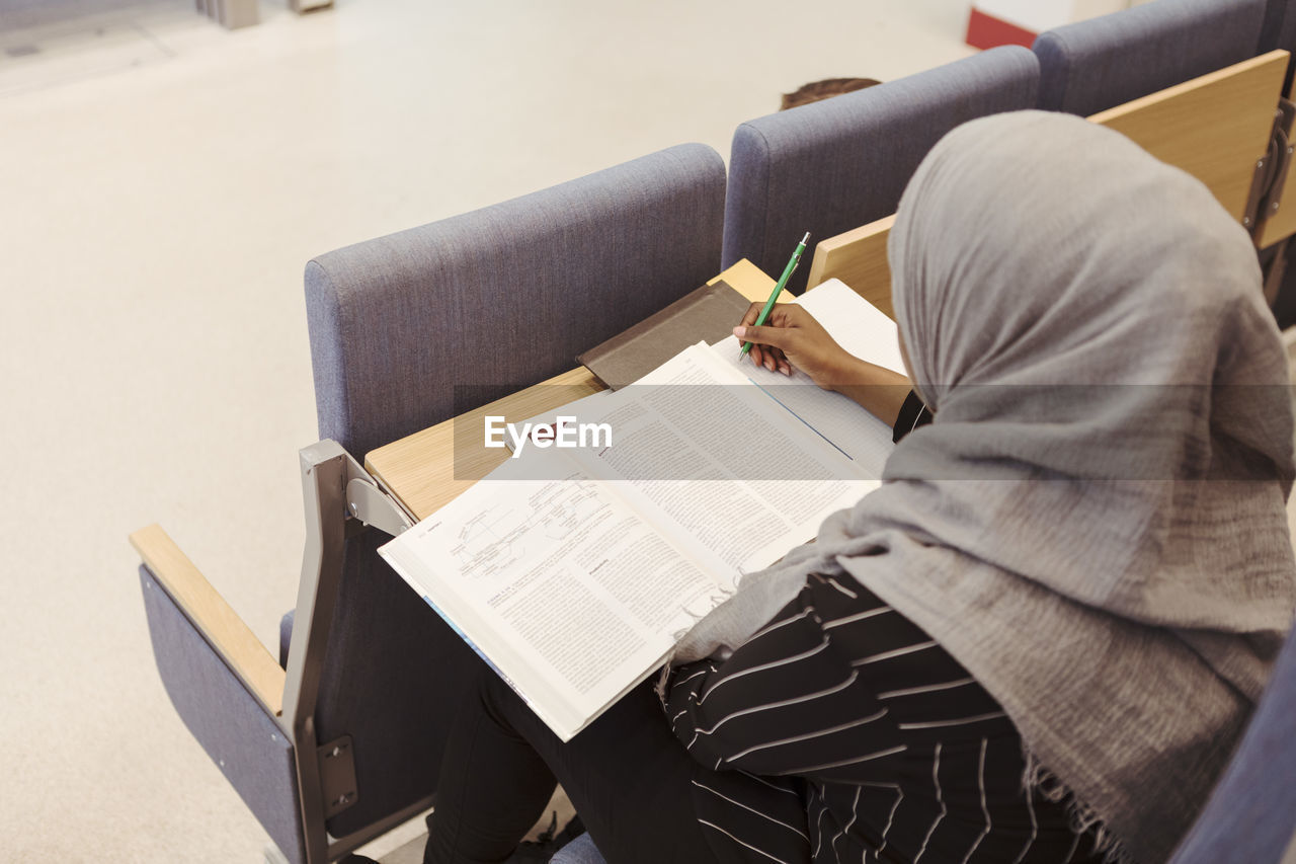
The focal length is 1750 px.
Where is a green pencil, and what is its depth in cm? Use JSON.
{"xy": [778, 290], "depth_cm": 188.6}
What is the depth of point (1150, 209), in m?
1.35
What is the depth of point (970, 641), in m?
1.38
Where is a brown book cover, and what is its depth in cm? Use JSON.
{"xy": [666, 335], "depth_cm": 196.4}
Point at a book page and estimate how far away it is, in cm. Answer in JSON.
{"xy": [554, 585], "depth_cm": 166.8}
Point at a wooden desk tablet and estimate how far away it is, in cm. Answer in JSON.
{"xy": [434, 445], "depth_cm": 183.9}
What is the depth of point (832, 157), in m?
2.15
